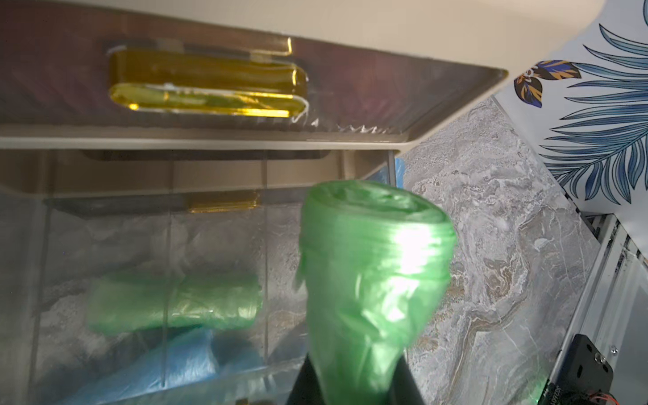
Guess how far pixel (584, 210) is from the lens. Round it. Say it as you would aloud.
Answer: forty-eight centimetres
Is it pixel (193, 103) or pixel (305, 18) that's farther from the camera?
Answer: pixel (193, 103)
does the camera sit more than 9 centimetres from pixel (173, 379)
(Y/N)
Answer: Y
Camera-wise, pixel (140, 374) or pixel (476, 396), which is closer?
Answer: pixel (140, 374)
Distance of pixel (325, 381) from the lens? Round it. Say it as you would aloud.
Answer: eight centimetres
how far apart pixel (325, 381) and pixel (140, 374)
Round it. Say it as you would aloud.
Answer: nineteen centimetres
